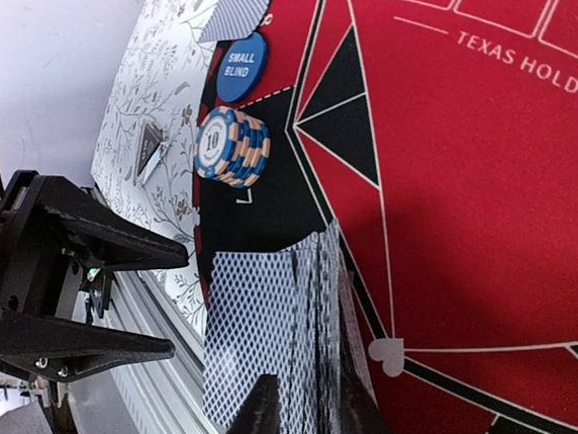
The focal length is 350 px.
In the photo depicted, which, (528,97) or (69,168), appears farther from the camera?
(69,168)

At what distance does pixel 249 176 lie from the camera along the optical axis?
0.585 ft

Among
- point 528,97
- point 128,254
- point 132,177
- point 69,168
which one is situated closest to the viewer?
point 528,97

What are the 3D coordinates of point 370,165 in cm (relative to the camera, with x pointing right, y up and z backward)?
(3.2, 2.0, -13.1)

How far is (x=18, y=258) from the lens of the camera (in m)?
0.120

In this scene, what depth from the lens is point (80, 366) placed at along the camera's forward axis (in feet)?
0.459

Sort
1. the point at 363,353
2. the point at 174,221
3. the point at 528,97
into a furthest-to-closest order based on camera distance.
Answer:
the point at 174,221 → the point at 363,353 → the point at 528,97

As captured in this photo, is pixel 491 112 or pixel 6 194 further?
pixel 6 194

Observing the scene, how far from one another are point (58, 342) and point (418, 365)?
0.136 m

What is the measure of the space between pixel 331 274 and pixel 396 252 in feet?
0.081

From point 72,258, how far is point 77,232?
0.089 ft

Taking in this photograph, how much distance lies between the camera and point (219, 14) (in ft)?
0.792

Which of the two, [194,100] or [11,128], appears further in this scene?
[11,128]

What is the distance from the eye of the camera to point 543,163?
8.3cm

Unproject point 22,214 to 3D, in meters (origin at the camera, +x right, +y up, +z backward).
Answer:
(-0.124, 0.000, -0.127)

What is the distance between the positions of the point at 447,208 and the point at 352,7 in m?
0.109

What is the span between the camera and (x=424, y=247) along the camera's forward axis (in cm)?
11.1

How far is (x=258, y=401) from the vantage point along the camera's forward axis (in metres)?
0.077

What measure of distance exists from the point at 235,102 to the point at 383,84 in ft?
0.344

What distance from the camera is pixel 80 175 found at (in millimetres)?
575

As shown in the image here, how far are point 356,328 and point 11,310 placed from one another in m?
0.138

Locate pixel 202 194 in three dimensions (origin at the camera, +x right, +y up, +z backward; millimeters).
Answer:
(-56, 14, -219)

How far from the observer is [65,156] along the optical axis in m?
0.543
